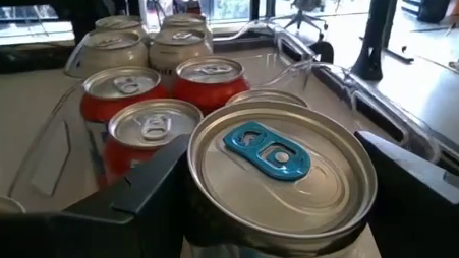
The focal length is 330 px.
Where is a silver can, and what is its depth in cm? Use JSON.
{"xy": [282, 167], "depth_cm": 8.5}
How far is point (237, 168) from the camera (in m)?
0.09
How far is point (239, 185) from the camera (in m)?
0.08
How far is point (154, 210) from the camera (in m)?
0.07
